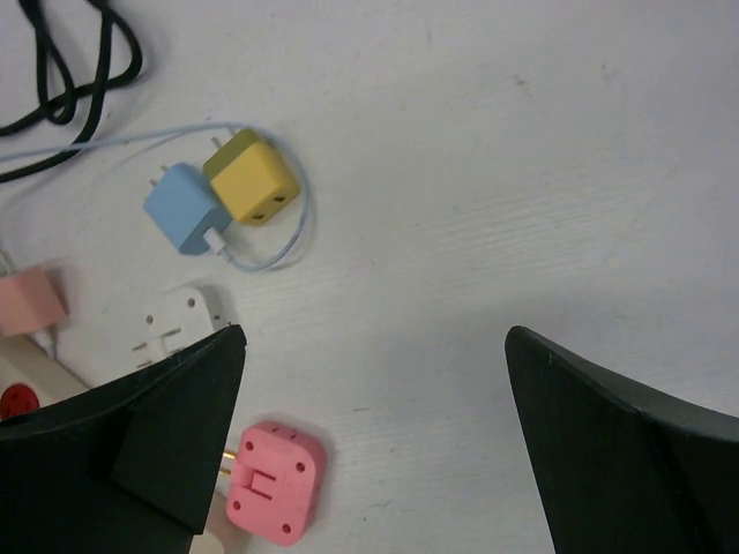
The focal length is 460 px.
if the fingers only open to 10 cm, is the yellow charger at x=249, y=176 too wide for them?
no
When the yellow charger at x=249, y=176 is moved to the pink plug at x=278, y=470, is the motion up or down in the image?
down
